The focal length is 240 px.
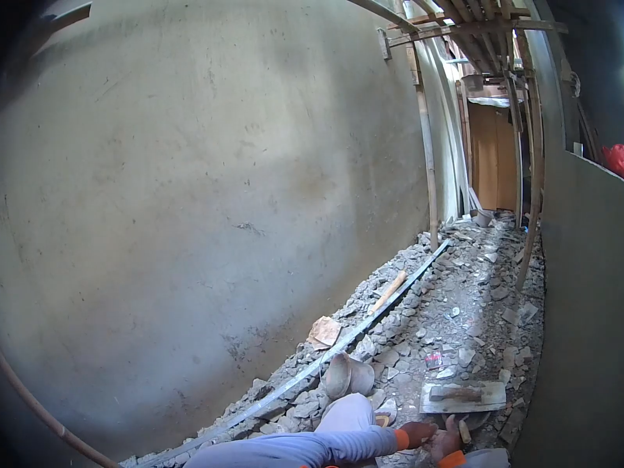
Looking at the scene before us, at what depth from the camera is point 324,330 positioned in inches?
49.75

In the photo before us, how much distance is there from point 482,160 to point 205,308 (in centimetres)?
416.2

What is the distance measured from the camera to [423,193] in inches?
76.97

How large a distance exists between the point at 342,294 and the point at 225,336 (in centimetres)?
77.5

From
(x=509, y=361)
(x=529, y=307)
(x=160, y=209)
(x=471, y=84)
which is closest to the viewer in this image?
(x=160, y=209)

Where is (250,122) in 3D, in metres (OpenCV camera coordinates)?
(-0.263, -0.457, 0.894)

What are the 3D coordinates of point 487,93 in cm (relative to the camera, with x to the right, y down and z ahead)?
(266.7, -224.4, 249.8)

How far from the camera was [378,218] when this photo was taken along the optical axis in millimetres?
1602

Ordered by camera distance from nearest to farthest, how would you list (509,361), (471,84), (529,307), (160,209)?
(160,209) < (509,361) < (529,307) < (471,84)

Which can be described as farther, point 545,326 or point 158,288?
point 545,326

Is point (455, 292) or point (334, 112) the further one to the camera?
point (455, 292)

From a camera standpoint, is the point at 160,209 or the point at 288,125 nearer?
the point at 160,209

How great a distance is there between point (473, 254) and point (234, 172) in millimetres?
1920

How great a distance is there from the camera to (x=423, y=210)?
2009mm

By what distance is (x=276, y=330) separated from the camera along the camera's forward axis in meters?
1.125

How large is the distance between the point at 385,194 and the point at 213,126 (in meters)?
1.212

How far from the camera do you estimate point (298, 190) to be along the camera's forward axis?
110.3 cm

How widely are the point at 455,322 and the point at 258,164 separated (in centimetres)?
140.4

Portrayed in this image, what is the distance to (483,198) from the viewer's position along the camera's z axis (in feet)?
10.812

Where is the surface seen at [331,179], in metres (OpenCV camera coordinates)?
(0.101, -0.287, 1.248)

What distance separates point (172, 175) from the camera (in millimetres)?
730

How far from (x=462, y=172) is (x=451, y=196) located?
0.445 m

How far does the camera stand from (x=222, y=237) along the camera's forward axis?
892mm
